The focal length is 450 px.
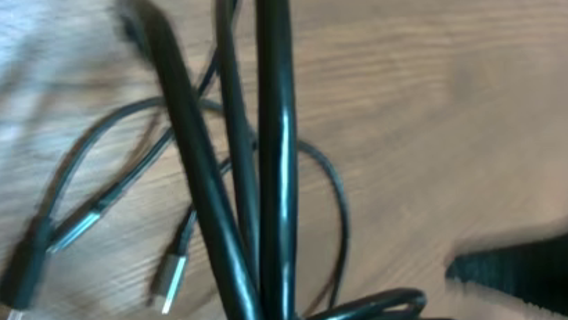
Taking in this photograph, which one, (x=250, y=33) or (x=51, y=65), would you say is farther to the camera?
(x=250, y=33)

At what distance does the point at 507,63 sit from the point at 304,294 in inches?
12.47

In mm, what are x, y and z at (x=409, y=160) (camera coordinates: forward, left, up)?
(348, -96, 0)

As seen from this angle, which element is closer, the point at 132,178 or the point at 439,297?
the point at 132,178

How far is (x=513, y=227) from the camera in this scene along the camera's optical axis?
18.33 inches

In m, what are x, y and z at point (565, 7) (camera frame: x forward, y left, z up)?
(0.529, -0.327, 0.176)

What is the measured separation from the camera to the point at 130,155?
21.1 centimetres

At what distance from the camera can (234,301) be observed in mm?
69

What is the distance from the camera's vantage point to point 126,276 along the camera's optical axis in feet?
0.69

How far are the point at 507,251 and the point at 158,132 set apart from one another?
0.524 feet

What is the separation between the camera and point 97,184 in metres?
0.20

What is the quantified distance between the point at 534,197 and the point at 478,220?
0.12 m

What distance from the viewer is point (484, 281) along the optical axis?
0.17 meters

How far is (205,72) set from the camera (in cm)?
23.5

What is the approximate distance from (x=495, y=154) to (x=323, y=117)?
0.23m

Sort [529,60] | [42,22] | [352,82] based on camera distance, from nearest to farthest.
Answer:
1. [42,22]
2. [352,82]
3. [529,60]

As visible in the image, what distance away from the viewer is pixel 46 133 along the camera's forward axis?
0.19 metres

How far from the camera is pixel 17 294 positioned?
0.18m

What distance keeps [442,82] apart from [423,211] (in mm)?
107

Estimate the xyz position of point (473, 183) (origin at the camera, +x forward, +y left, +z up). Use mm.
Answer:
(411, -172, -22)

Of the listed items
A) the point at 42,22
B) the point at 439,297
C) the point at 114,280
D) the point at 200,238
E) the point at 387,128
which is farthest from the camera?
the point at 439,297

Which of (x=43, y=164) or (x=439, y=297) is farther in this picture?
(x=439, y=297)

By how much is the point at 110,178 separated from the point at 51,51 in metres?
0.06
